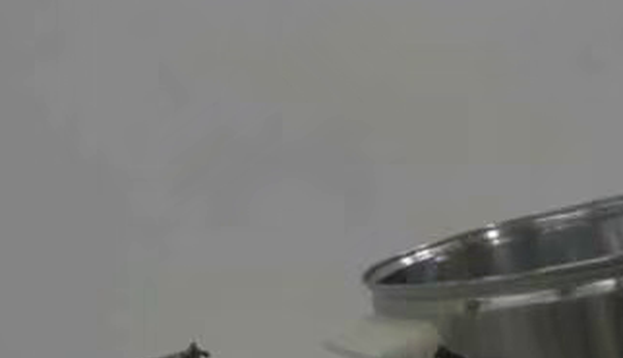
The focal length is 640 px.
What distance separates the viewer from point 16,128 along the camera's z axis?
663mm

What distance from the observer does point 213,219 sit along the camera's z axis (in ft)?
2.334

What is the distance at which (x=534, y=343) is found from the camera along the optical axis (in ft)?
1.054

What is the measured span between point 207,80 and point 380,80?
0.667ft

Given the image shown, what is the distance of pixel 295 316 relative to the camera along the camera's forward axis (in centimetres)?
73.0

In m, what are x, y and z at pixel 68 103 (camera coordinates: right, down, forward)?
(-0.261, -0.080, 0.677)

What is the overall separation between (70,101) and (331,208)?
12.31 inches

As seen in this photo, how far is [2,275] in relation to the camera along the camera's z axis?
657 millimetres

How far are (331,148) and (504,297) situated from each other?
43.6 centimetres

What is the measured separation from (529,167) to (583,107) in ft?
0.365

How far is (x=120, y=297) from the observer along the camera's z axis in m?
0.685

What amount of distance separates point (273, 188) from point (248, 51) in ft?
0.517

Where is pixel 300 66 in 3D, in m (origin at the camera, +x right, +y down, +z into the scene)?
(-0.013, -0.128, 0.742)

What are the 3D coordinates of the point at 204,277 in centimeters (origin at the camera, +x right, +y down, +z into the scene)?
(-12.1, 11.1, 70.7)

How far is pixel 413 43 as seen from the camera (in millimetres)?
778

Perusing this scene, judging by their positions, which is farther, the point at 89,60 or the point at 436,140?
the point at 436,140

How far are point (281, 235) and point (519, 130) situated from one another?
0.329m

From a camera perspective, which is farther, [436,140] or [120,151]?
[436,140]

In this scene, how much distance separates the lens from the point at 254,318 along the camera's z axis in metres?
0.719

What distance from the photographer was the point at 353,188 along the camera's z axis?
29.62 inches
